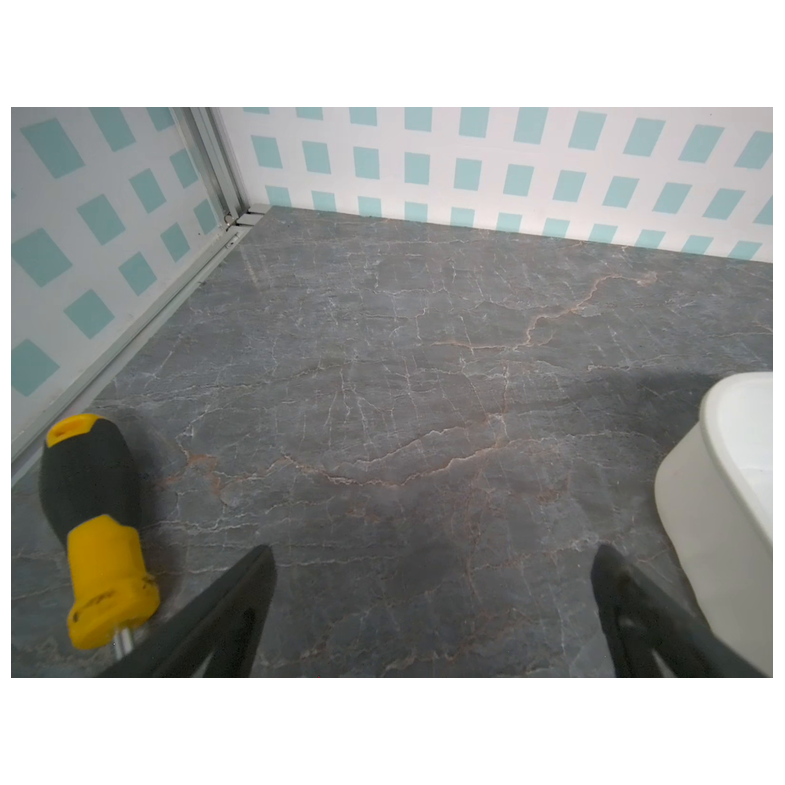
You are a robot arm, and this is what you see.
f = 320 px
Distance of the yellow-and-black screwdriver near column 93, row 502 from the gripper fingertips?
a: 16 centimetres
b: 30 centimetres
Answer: a: 16 centimetres
